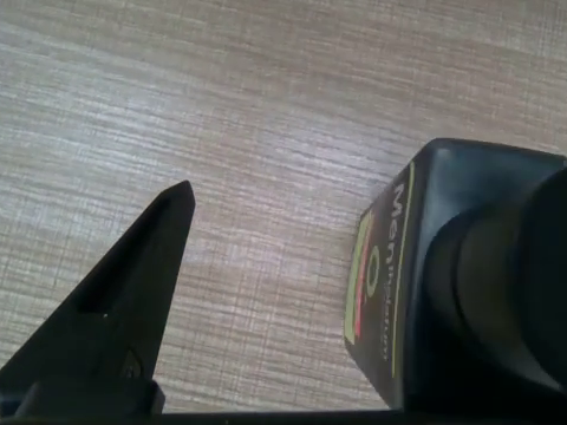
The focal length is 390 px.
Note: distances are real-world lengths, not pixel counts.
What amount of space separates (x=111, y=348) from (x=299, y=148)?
0.430 ft

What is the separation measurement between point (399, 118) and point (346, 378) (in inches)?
4.97

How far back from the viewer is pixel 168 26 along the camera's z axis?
193 millimetres

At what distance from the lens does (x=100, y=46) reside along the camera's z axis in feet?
0.630

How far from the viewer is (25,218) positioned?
0.185 m

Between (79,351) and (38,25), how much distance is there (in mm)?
185

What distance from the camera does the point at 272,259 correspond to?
181mm

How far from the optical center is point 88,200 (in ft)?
0.608

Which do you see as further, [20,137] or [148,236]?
[20,137]

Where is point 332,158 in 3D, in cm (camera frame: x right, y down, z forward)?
(2.4, -2.6, 18.6)

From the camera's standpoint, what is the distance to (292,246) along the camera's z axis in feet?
0.595

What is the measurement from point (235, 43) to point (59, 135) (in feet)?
0.309

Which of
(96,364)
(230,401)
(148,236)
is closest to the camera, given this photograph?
(96,364)

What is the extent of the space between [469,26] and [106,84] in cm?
18.4

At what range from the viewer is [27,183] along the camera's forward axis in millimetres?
186

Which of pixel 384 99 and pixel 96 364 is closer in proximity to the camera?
pixel 96 364

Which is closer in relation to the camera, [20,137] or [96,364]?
[96,364]

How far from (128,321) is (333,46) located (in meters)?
0.162

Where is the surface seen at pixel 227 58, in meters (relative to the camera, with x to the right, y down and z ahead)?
(-0.027, -0.076, 0.191)

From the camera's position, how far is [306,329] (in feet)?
0.580

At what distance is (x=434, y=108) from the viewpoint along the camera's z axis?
18.7 cm

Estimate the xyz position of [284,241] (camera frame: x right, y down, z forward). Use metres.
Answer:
(0.001, 0.013, 0.182)

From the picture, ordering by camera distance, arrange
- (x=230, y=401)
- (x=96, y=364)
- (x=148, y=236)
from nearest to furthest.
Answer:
(x=96, y=364), (x=148, y=236), (x=230, y=401)
